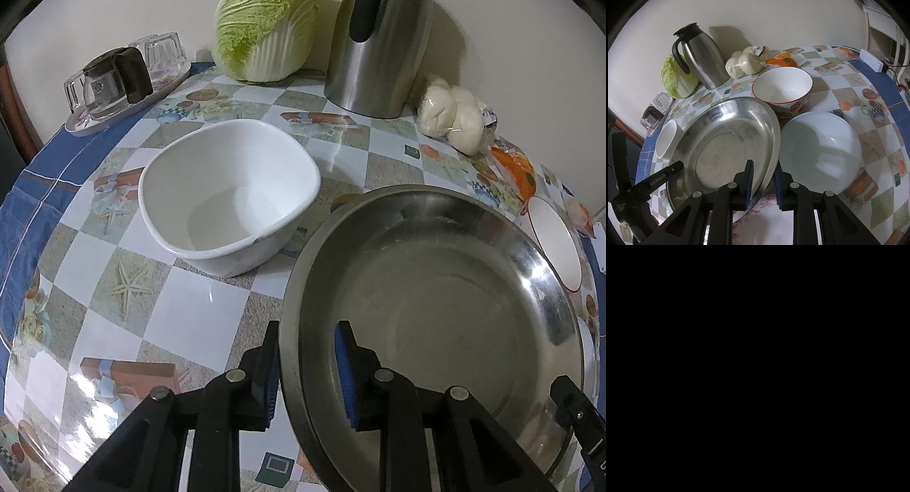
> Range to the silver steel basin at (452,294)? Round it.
6 in.
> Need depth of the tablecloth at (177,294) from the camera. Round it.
6 in.
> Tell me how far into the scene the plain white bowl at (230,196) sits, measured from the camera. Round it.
8 in.
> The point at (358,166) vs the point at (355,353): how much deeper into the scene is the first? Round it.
6 in.
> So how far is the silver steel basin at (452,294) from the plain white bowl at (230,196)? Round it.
8 in.
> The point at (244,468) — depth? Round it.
4 in.
